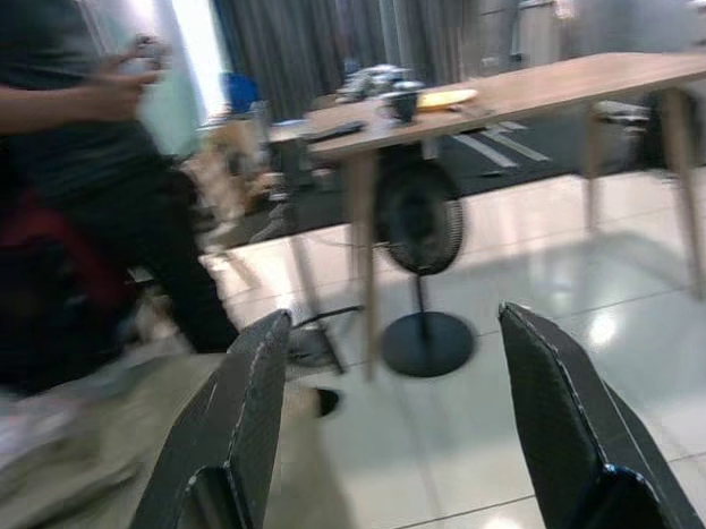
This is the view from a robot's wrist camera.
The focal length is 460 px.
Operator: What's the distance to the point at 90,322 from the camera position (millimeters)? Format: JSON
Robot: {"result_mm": 927}
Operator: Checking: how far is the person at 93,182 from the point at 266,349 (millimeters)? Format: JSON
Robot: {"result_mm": 939}
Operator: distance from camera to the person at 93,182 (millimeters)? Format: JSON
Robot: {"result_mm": 878}
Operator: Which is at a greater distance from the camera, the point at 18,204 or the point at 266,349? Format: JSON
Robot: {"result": "point at 18,204"}
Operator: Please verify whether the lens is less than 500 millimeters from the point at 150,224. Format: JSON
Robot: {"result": false}
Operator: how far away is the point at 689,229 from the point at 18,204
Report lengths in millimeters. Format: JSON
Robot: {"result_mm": 1595}
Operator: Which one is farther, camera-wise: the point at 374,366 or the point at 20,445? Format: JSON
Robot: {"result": "point at 374,366"}
